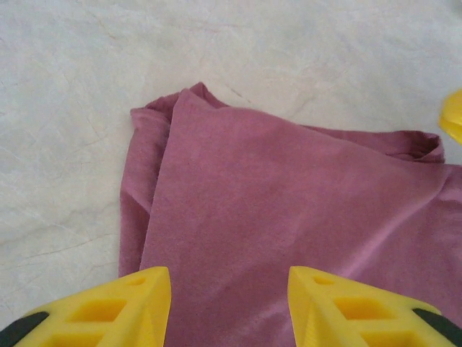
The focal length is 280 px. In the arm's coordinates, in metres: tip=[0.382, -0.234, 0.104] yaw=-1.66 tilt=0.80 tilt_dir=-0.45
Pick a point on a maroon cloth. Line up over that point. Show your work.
Maroon cloth: pixel (289, 210)
Spot straight below the gripper: (183, 272)
Error right in the picture ≈ 0.068 m
Error up in the picture ≈ 0.037 m
Picture right, in the arm's axes = (cos(yaw), sin(yaw)) = (cos(-1.66), sin(-1.66)) = (-0.089, -0.996)
Picture up, in the arm's axes = (-sin(yaw), cos(yaw)) = (0.996, -0.089)
Move = error right · picture right + error up · picture up = 0.068 · (-0.089, -0.996) + 0.037 · (0.996, -0.089) = (0.031, -0.071) m
Goal = tip + move = (0.382, -0.234) + (0.031, -0.071) = (0.413, -0.305) m
Length of the move = √(0.031² + (-0.071)²) = 0.077 m
Lined up before the move (within 0.02 m)? 0.077 ≥ 0.02, so no
